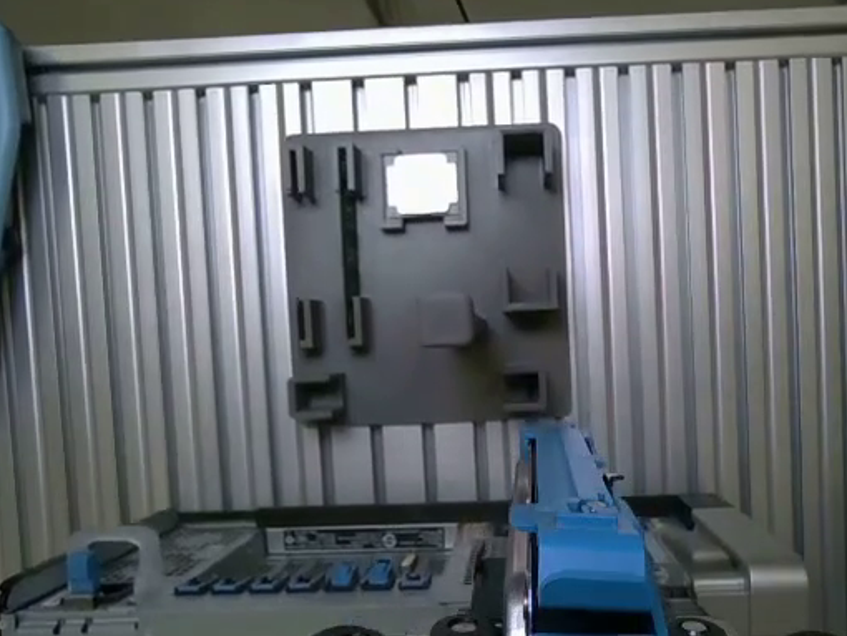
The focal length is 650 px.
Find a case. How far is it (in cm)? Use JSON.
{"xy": [230, 558], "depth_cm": 41.5}
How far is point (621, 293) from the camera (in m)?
0.490
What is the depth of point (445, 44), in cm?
48.5
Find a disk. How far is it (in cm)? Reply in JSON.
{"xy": [587, 558], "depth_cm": 10.4}
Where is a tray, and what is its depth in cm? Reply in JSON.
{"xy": [419, 278], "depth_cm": 48.3}
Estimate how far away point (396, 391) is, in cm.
48.7
